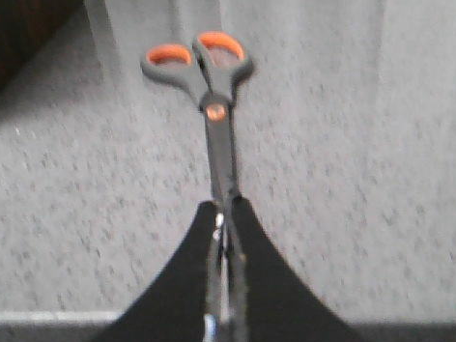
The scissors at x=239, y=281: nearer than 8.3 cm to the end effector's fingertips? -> yes
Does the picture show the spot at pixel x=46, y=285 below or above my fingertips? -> below
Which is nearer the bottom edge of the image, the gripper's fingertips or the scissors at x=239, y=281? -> the scissors at x=239, y=281
